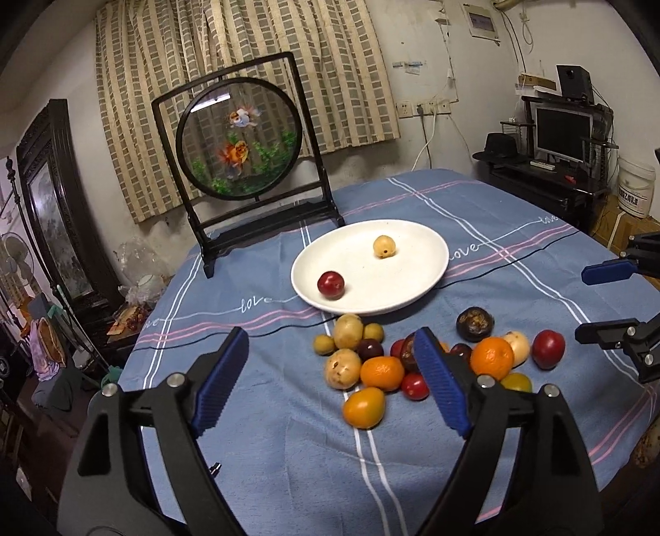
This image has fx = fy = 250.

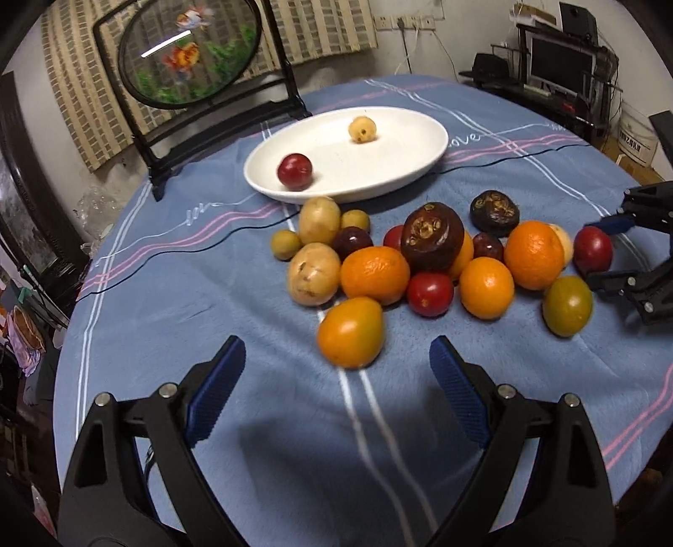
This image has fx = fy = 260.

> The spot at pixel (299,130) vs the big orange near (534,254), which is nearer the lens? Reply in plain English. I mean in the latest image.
That's the big orange near (534,254).
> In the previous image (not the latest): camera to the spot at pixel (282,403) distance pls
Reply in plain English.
The depth is 24.3 centimetres.
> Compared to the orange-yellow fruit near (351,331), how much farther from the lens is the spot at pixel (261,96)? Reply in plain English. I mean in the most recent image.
Roughly 79.1 centimetres.
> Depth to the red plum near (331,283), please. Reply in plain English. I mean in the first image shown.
Roughly 35.7 centimetres.
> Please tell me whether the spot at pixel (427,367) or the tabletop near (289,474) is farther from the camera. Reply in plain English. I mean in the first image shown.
The more distant is the tabletop near (289,474).
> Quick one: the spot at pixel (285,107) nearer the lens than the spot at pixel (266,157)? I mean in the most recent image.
no
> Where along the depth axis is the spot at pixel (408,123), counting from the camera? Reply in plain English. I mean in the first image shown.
Maybe 114.1 centimetres.
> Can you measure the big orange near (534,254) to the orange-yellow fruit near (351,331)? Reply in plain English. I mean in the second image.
Estimated: 12.0 centimetres.
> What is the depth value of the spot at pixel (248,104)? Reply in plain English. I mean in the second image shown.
Close to 93.0 centimetres.
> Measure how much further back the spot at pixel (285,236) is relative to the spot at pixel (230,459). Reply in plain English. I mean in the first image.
Around 43.1 centimetres, I think.
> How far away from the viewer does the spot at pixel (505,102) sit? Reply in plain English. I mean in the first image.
The camera is 109.2 centimetres from the spot at pixel (505,102).
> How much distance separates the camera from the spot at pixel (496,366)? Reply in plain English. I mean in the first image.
Close to 17.9 centimetres.
